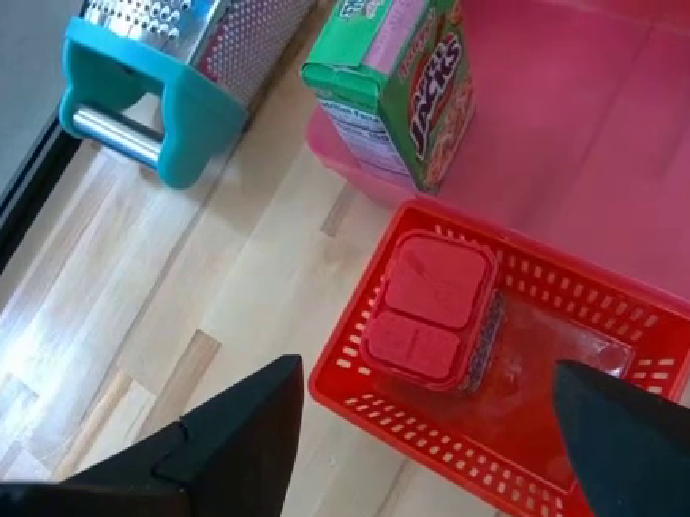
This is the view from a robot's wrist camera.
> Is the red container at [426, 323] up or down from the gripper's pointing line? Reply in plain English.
In the tool frame, pointing straight at the red container at [426, 323] requires the gripper to move down.
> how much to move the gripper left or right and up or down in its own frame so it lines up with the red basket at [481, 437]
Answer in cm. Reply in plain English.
The alignment correction needed for the red basket at [481, 437] in the gripper's frame is 4.4 centimetres to the right and 11.7 centimetres down.
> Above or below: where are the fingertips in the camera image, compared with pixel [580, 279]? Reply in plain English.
The fingertips appear below pixel [580, 279] in the camera image.
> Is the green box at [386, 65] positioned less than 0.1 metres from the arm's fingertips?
no
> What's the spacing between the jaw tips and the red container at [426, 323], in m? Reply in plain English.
The red container at [426, 323] is located 0.110 metres from the end effector's fingertips.
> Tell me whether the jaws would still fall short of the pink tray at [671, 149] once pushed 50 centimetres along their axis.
no
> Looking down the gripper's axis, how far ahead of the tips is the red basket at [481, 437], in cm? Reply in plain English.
The remaining forward travel before the fingers are even with the red basket at [481, 437] is 14.1 centimetres.
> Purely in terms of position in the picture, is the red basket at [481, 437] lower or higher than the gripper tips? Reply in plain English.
In the picture, the red basket at [481, 437] appears lower than the gripper tips.
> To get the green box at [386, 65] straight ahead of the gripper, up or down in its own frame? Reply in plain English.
For pointing at the green box at [386, 65], the required vertical shift in the gripper's frame is up.
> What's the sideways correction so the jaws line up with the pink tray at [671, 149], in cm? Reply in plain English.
The left/right displacement of the pink tray at [671, 149] relative to the tool tip is 15.5 centimetres to the right.
